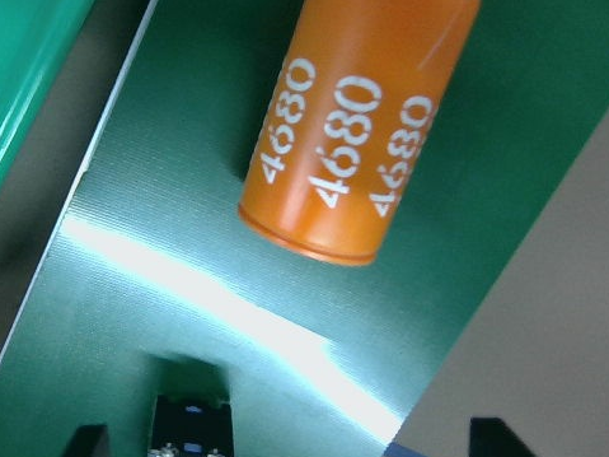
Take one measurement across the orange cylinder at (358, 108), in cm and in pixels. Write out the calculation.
Real span ~ 4.2 cm
Endpoints: (279, 76), (426, 136)
Apparent span = sqrt((426 - 279)**2 + (136 - 76)**2) = 159 px
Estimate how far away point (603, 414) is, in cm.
32.9
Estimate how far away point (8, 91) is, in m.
0.234
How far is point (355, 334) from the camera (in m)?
0.219
